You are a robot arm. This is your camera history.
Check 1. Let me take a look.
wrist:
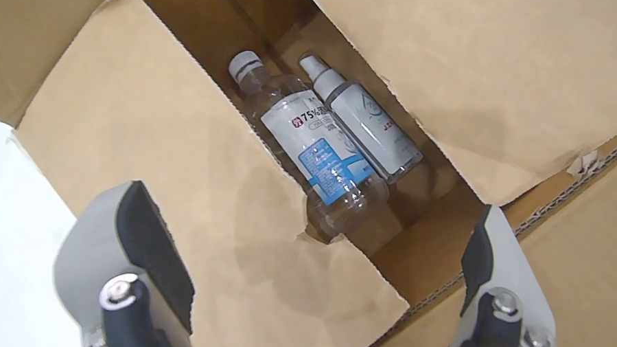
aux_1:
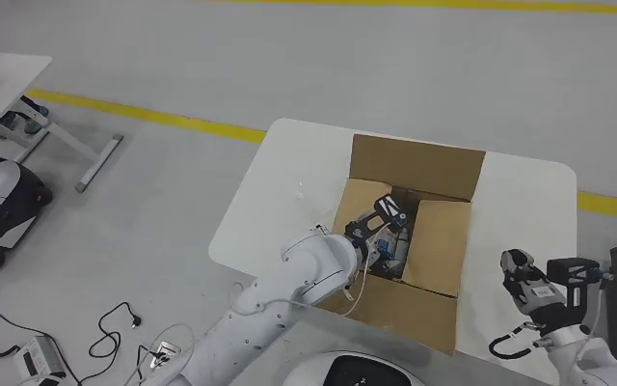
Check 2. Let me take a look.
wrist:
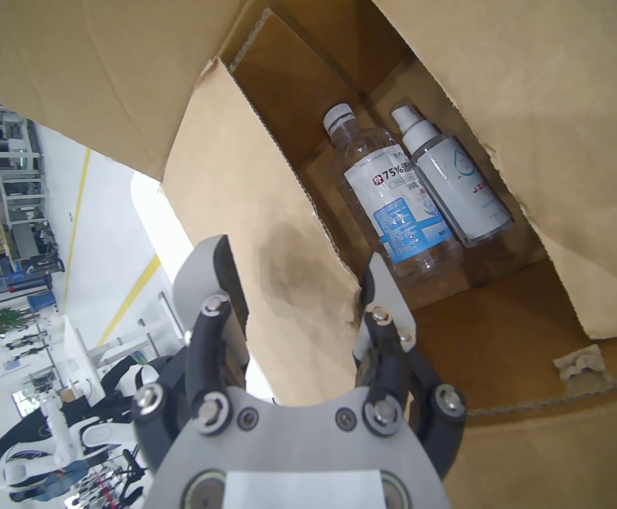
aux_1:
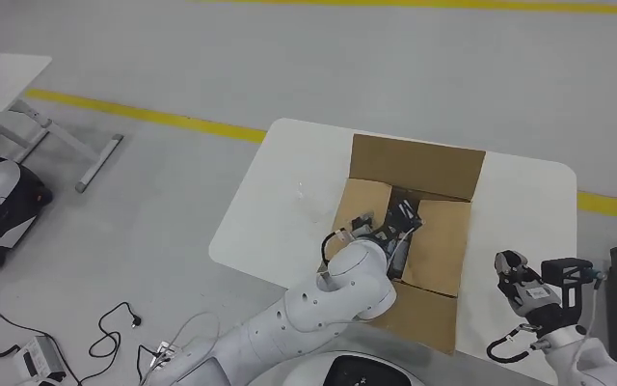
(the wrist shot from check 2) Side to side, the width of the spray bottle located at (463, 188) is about 4.2 cm.
